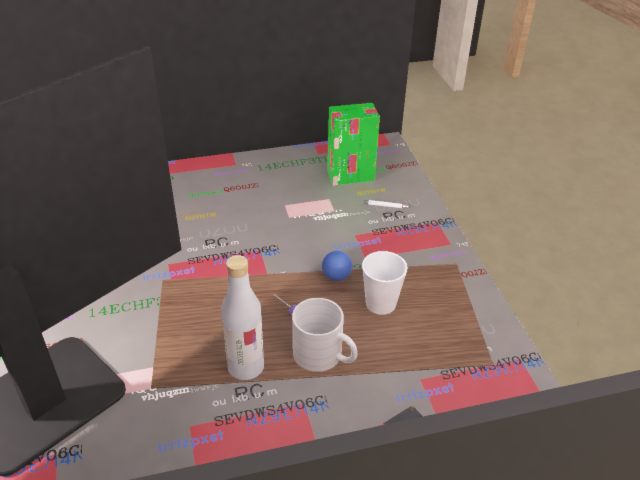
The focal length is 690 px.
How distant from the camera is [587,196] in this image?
2931mm

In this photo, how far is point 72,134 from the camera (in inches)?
34.95

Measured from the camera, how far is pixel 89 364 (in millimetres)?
1124

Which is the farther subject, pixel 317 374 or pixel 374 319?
pixel 374 319

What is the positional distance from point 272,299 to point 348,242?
0.22m

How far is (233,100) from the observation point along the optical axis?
60.55 inches

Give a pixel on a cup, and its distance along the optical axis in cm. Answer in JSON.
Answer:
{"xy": [381, 291], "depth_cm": 118.1}

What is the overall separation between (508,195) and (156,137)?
2.19m

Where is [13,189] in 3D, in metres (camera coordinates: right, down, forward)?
(-0.383, -0.063, 0.862)

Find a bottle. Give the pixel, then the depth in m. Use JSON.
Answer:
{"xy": [242, 323], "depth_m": 1.028}

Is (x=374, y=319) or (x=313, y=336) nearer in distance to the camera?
(x=313, y=336)

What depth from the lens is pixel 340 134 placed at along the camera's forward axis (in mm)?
1440

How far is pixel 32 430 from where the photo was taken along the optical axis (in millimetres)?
1029

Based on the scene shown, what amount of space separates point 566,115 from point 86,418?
118.21 inches

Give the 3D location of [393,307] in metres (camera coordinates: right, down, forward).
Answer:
(0.131, 0.120, 1.228)

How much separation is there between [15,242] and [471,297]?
77.6cm

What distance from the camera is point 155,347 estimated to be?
3.820 feet

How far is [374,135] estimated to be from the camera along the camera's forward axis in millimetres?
1460

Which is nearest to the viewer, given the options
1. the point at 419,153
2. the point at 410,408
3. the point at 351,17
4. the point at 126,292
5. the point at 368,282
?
the point at 410,408
